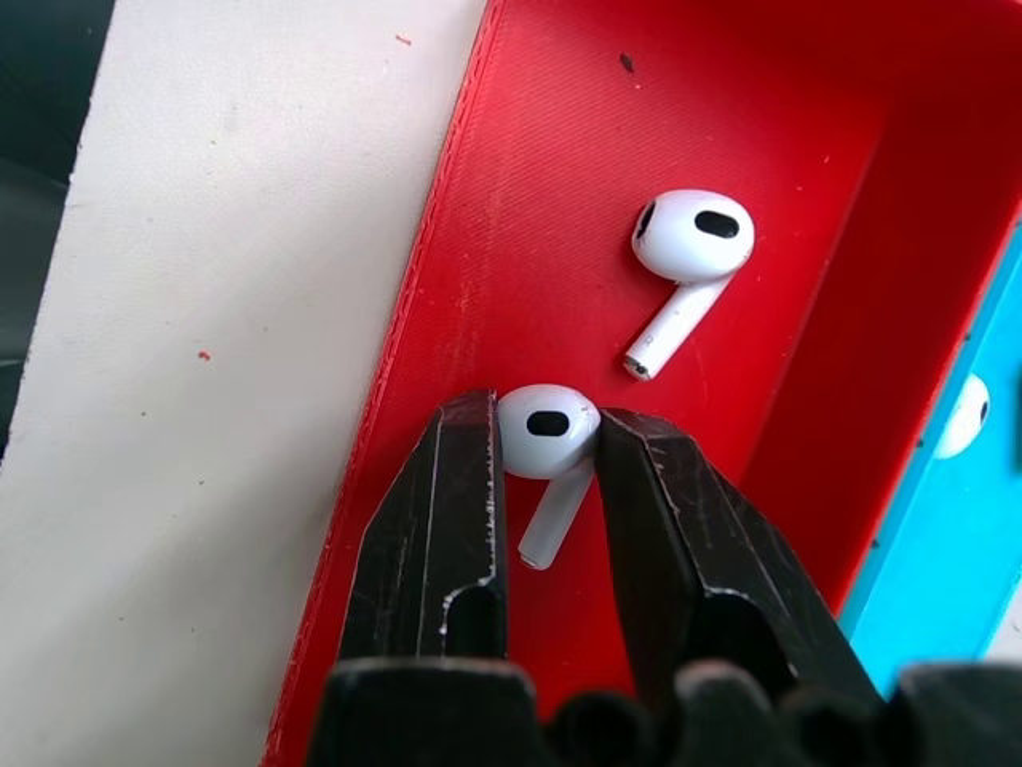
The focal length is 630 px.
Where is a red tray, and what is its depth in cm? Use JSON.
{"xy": [859, 123], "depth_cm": 10.7}
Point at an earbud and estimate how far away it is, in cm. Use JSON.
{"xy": [693, 235], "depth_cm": 9.4}
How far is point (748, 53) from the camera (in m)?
0.10
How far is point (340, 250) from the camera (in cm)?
9.7
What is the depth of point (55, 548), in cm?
9.7
